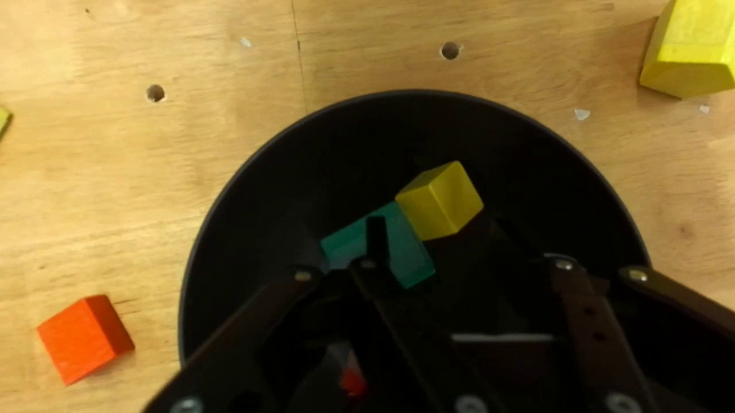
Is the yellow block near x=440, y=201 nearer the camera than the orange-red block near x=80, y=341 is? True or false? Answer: true
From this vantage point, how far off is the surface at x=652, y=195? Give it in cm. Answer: approximately 22 centimeters
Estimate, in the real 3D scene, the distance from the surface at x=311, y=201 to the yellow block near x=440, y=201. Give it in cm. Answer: approximately 6 centimeters
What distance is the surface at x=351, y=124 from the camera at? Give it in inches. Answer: approximately 6 inches
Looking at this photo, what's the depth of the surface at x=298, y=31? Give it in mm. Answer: approximately 227 millimeters
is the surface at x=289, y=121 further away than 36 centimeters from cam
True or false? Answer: false
